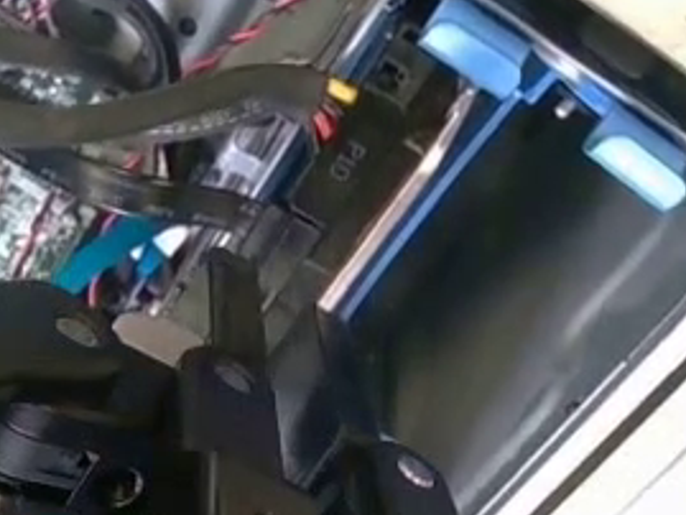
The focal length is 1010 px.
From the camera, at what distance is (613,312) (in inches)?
7.90

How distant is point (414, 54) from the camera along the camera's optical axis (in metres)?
0.17

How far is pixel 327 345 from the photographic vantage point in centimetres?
14.8

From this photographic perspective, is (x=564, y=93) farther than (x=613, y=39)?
Yes

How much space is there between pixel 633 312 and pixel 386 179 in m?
0.05

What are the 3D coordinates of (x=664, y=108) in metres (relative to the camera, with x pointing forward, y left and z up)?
(0.167, -0.050, 0.023)

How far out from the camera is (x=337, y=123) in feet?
0.54

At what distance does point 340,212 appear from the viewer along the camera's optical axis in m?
0.17

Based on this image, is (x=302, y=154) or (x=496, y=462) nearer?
(x=302, y=154)

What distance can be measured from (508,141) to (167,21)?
10.8cm

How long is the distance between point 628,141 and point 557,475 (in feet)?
0.19

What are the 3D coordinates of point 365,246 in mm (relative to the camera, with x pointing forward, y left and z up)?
(181, -4, 2)

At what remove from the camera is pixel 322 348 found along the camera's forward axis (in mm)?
146

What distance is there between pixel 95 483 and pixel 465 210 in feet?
0.74

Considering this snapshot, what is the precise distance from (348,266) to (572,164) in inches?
3.95

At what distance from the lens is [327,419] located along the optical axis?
0.13 meters

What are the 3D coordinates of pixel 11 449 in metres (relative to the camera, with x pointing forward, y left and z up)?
(0.100, 0.034, -0.020)

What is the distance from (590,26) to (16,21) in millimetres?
194

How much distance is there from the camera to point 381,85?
0.17m

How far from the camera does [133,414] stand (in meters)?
0.11
